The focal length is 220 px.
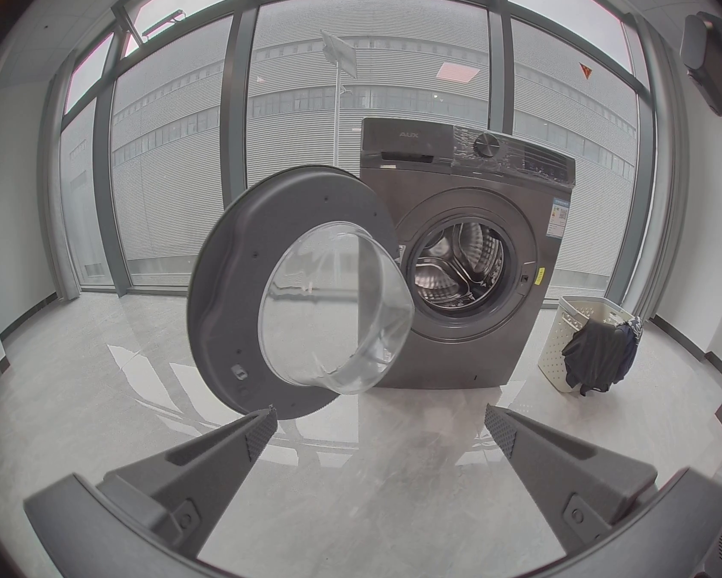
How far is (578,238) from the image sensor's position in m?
1.184

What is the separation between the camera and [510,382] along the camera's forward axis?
0.761 metres

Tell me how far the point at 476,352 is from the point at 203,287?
0.746 m

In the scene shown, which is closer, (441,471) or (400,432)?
(441,471)

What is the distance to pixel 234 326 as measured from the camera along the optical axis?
249mm

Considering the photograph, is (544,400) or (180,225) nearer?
(544,400)

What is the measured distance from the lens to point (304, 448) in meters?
0.559

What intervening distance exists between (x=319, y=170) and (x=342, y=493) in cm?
70.2

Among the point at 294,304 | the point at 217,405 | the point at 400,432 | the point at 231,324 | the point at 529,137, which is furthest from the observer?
the point at 529,137

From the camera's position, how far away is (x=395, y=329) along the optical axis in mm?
433

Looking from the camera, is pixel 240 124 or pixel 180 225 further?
pixel 180 225

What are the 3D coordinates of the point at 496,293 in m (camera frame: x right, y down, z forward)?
(0.412, 0.012, 0.612)

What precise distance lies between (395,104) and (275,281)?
1.242 m

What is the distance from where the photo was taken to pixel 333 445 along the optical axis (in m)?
0.573

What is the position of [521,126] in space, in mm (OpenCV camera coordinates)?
(917, -972, 947)

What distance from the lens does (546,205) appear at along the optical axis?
459 mm

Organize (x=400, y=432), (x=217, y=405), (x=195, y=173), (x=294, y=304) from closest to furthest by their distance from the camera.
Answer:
1. (x=294, y=304)
2. (x=400, y=432)
3. (x=217, y=405)
4. (x=195, y=173)

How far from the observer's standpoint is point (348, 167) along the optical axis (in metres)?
1.154

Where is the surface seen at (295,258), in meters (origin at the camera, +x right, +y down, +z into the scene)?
(-0.087, -0.041, 0.290)

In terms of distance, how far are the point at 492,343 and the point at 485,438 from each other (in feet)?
1.028

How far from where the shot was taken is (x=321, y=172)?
0.953ft

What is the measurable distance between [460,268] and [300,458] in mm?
850

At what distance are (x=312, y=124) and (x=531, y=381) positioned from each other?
167.1 cm
